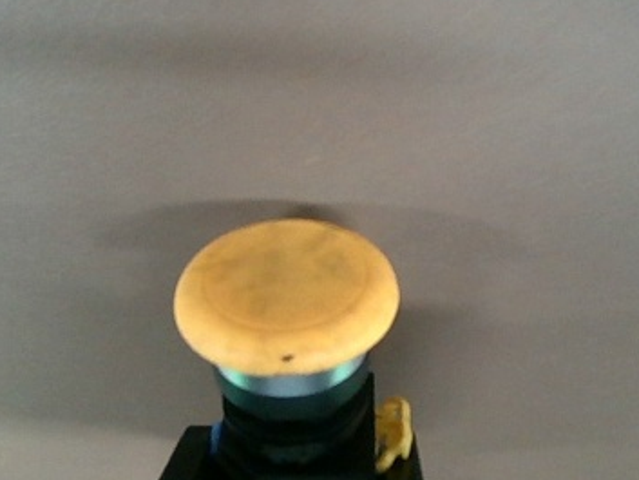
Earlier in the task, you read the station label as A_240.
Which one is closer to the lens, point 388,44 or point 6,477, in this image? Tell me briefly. Should be point 388,44.
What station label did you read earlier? The station label I read earlier was A_240.
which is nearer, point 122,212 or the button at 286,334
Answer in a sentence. It looks like the button at 286,334 is nearer.
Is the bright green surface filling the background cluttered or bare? The background surface is grey, not green, and it looks bare.
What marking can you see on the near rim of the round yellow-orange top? A small dark spot
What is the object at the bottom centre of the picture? A push-button
